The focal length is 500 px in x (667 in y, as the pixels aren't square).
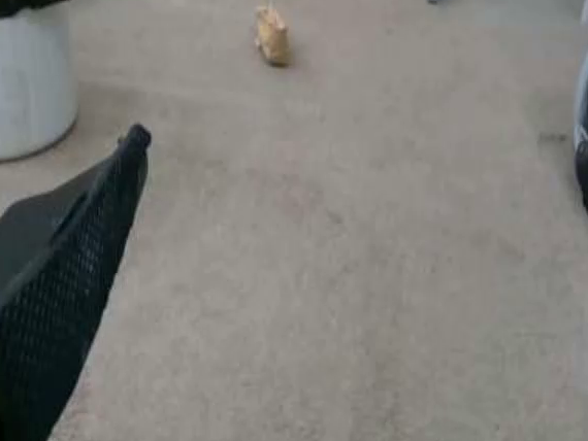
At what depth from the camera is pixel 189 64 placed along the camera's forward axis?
3.579 ft

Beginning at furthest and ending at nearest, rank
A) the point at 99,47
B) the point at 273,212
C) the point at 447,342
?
the point at 99,47 → the point at 273,212 → the point at 447,342

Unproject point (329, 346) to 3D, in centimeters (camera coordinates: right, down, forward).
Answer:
(4.1, 10.6, 57.7)

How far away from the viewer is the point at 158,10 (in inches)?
51.50

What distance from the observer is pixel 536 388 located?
0.543m

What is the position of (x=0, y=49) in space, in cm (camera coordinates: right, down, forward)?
(-41.2, -18.1, 72.5)

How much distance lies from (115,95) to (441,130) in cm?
62.1

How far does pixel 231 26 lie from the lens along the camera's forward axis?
1255 millimetres

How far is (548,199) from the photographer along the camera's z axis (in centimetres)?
78.8

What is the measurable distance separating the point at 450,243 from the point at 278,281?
0.250 meters

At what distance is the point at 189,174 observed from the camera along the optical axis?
802 mm

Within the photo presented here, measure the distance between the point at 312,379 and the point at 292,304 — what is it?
90 millimetres

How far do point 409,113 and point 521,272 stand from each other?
0.382 metres

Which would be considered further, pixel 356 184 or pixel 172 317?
pixel 356 184

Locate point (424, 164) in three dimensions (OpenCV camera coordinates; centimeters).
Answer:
(22.4, -7.2, 85.0)

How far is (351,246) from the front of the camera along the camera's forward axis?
2.285 ft

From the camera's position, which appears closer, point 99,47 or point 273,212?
point 273,212

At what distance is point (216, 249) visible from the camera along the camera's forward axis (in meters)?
0.685

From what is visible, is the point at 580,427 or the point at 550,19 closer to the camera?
the point at 580,427

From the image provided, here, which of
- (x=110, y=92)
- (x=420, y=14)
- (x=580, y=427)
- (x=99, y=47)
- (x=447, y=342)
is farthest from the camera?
(x=420, y=14)

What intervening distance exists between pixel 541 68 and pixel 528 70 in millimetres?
41

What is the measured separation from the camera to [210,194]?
2.524 ft

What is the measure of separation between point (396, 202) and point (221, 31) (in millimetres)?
654
